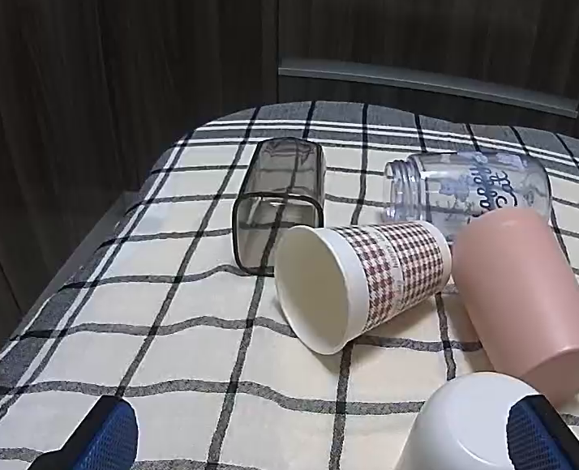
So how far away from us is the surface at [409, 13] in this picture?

Approximately 80.4 centimeters

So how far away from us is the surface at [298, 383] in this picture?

Approximately 26.3 centimeters

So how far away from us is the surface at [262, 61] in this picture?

Approximately 91.4 centimeters

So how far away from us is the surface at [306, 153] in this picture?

Approximately 35.4 centimeters

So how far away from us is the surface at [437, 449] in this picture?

Approximately 16.7 centimeters

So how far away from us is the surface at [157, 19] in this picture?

Approximately 89.8 centimeters

